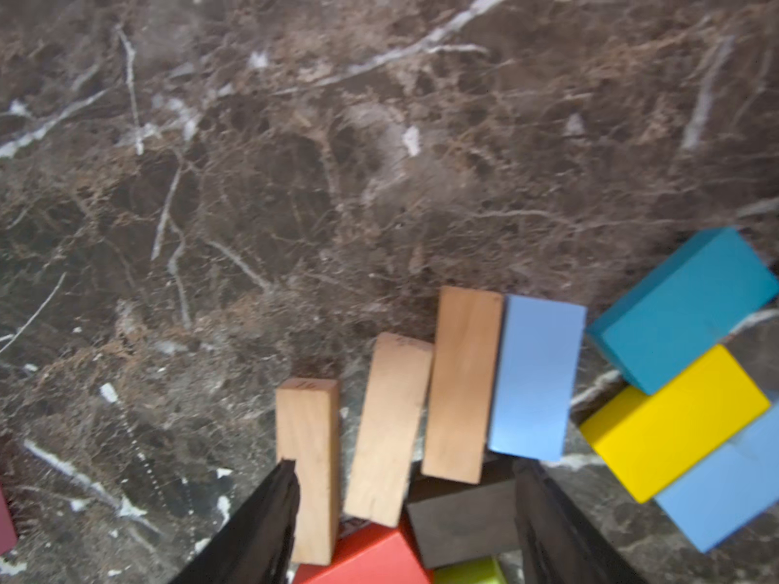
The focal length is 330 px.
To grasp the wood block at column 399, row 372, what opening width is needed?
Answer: 2.4 centimetres.
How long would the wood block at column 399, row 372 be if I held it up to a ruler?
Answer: 7.6 centimetres.
